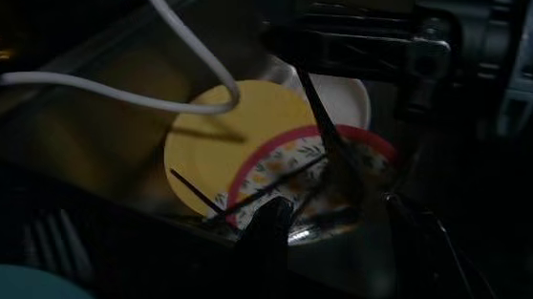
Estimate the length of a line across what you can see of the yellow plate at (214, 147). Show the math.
Real span ~ 19.6 cm
Edge pixels: (171, 186), (282, 87)
Apparent span = sqrt((282 - 171)**2 + (186 - 87)**2) = 149 px
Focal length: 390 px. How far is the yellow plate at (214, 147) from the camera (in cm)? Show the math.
Distance = focal length * real span / apparent span = 390 * 19.6 / 149 = 51.3 cm
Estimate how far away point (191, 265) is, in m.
0.170
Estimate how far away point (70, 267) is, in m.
0.175
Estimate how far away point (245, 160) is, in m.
0.466
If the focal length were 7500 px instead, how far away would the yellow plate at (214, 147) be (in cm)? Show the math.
Distance = focal length * real span / apparent span = 7500 * 19.6 / 149 = 986.6 cm
